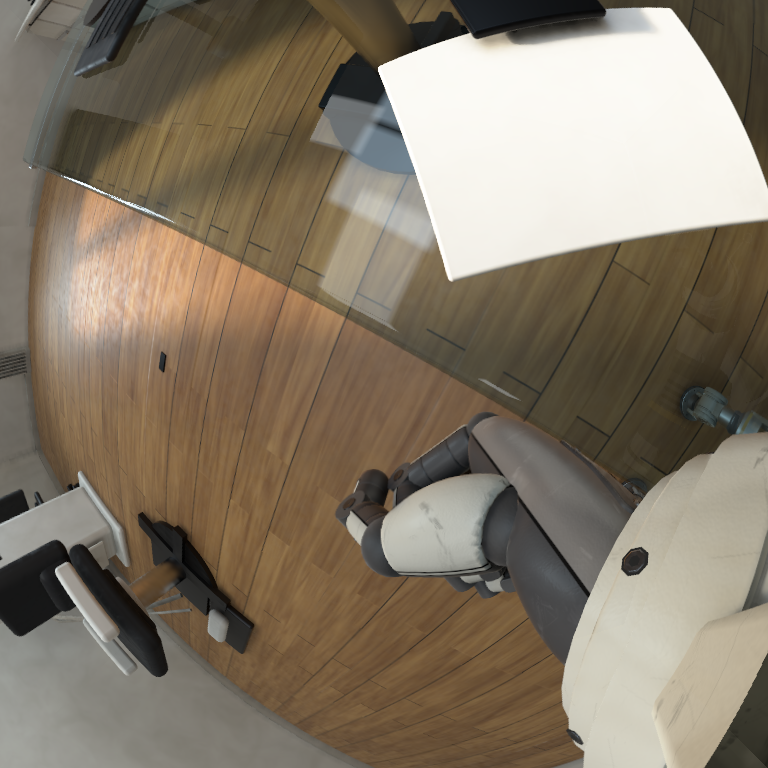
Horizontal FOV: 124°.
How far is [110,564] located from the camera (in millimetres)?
2829

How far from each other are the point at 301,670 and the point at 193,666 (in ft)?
5.907

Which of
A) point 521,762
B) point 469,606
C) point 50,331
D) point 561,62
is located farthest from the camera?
point 50,331

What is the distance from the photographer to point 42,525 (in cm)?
183.6

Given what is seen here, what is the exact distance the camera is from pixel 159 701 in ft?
6.177

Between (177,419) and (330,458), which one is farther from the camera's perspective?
(177,419)

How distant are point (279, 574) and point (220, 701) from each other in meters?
2.511

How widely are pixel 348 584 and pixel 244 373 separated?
964mm

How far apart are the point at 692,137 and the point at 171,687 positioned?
4.257 m

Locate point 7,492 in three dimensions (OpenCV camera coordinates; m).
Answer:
(-4.837, 1.394, 2.547)

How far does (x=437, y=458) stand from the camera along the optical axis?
12.3 cm

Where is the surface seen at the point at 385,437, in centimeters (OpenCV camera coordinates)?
(0.5, 16.7, 109.8)

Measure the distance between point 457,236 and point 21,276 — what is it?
4.754m

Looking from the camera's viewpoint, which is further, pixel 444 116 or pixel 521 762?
pixel 521 762

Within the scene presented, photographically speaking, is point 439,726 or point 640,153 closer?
point 640,153

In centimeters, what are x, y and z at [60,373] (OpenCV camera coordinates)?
(-291.1, -9.4, 226.1)

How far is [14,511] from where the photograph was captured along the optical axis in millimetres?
2080

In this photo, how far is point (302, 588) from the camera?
4.792ft

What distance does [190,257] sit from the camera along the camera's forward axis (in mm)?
1268

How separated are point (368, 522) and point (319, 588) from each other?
63.22 inches

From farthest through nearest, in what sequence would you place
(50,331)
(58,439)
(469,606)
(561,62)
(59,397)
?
(58,439)
(59,397)
(50,331)
(469,606)
(561,62)

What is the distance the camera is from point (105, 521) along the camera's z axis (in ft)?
7.501

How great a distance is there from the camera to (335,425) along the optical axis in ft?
3.806
